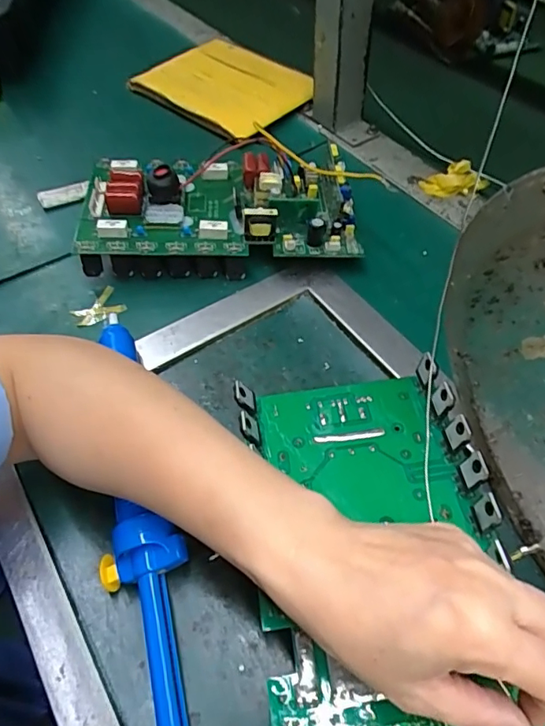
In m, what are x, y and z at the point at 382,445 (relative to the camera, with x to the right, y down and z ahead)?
(0.066, 0.049, 0.298)

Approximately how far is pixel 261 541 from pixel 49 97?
1.994ft

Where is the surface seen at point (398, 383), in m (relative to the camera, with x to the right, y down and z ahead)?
(0.082, 0.013, 0.324)

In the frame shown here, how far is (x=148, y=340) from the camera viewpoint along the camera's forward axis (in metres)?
0.372

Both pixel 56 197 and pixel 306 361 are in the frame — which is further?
pixel 56 197

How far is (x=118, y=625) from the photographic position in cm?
26.9

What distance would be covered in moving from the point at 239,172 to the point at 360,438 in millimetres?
267

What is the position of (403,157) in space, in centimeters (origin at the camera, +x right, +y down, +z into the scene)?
(13.1, -20.6, 49.9)

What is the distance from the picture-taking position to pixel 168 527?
0.884 ft

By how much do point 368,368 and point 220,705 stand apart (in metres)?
0.226

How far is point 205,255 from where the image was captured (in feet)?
1.292

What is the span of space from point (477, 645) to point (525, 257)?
161mm

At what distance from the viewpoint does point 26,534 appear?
0.292 m

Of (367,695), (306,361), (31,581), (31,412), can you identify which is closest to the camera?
(367,695)

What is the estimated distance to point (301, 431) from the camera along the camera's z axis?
1.003 ft

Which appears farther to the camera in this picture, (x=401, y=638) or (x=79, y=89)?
(x=79, y=89)

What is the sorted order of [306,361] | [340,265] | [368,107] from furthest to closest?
[368,107], [340,265], [306,361]

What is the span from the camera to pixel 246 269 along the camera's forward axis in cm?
40.6

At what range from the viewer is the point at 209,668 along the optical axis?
25.7 cm

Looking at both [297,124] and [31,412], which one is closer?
[31,412]

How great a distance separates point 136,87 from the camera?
559mm

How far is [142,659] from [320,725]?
0.099 metres

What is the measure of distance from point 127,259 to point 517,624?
0.343 m
